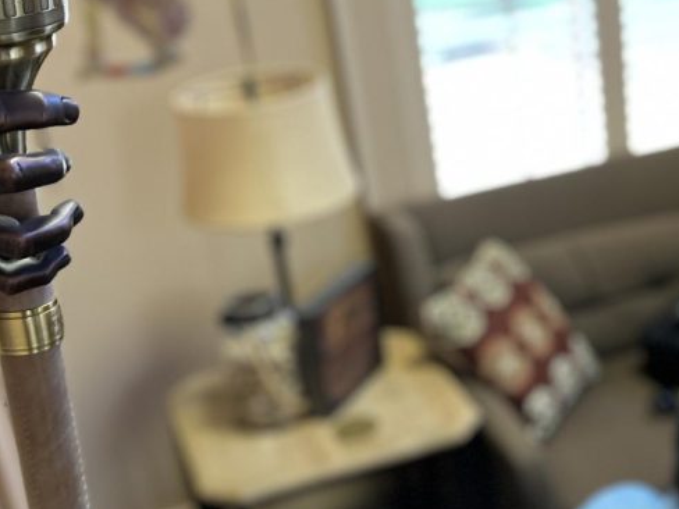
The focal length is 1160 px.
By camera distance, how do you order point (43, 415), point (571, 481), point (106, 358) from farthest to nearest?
point (106, 358)
point (571, 481)
point (43, 415)

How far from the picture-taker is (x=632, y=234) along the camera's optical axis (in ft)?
9.52

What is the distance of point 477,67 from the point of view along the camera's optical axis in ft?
10.0

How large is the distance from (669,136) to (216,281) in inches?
53.5

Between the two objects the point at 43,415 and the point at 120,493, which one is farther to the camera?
the point at 120,493

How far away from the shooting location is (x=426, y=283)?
2.82 metres

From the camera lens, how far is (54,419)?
0.43 meters

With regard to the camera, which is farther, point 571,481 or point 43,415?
point 571,481

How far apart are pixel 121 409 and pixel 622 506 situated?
164cm

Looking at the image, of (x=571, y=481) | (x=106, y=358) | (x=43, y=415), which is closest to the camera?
(x=43, y=415)

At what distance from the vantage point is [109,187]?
2.81 m

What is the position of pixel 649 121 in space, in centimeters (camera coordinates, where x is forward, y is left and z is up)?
(324, -88, 38)

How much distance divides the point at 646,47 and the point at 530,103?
380mm

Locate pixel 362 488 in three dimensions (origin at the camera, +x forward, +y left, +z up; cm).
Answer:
(309, -6, -63)

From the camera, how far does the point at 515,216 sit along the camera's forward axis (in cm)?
292

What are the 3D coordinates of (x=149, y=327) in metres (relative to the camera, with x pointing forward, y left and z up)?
(2.91, 0.46, -0.18)

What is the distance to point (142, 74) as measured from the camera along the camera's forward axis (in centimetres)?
279

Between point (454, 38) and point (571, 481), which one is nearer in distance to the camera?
point (571, 481)

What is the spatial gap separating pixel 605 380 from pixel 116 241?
1226mm

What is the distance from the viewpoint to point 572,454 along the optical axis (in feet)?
8.15

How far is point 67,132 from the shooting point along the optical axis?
2.65 m

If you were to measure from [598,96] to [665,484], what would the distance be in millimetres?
1223

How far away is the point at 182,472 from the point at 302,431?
1.42 ft
